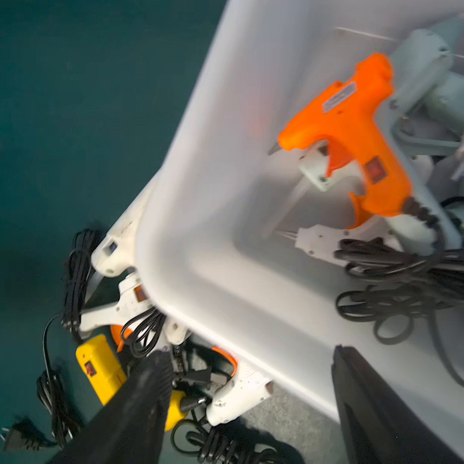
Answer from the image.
the orange glue gun at (349, 132) from fingertips, gripper axes:
Right: 6.9 centimeters, then up: 5.9 centimeters, then forward: 13.2 centimeters
